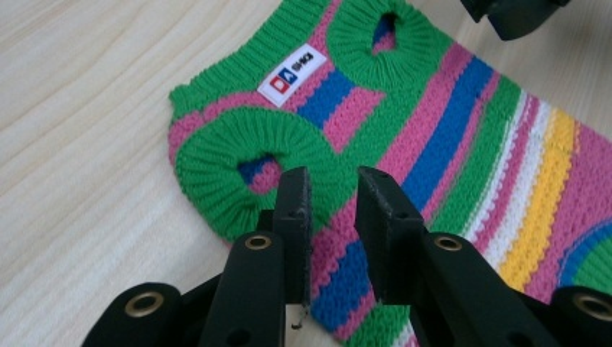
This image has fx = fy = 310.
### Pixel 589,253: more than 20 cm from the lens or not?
no

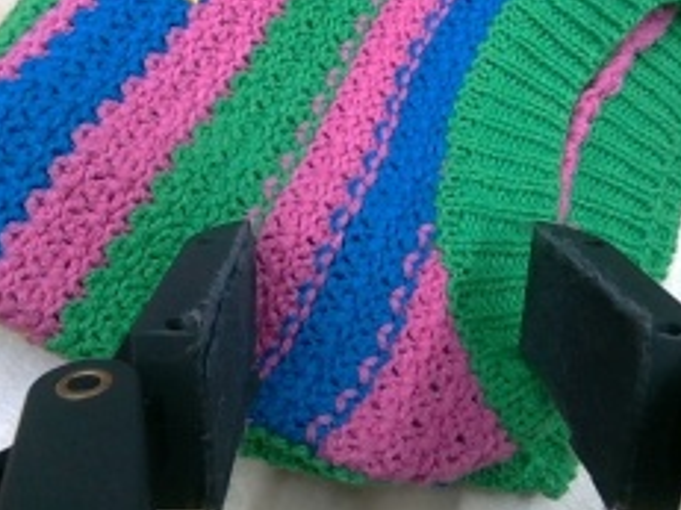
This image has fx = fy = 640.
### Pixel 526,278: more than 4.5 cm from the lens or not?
yes

